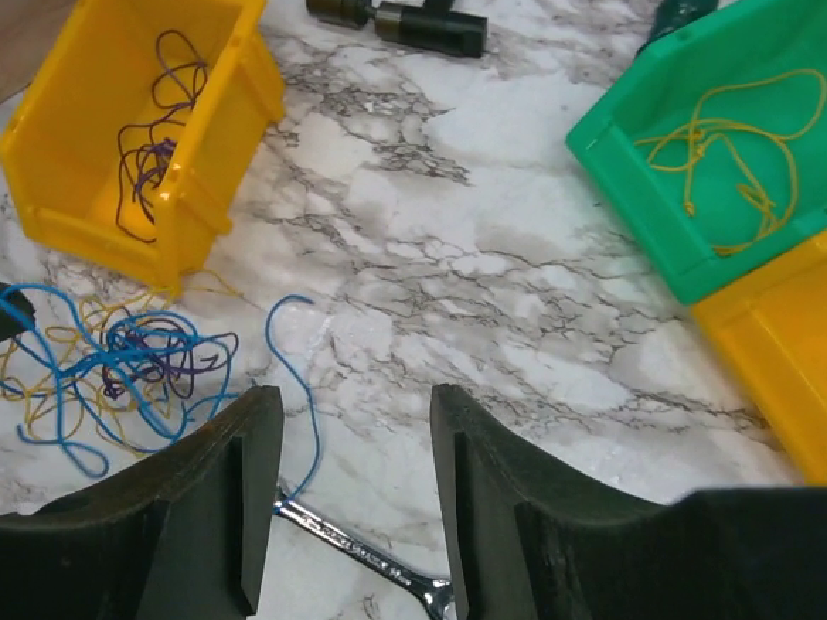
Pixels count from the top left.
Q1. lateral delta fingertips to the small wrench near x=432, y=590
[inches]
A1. It comes to 1.4 in to the right.

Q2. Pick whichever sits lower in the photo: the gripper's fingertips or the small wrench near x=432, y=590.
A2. In the photo, the small wrench near x=432, y=590 appears lower than the gripper's fingertips.

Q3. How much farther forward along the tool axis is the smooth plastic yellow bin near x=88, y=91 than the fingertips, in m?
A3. Around 0.266 m forward.

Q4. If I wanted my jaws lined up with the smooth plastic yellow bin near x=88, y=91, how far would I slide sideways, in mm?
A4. Should be 179 mm to the left.

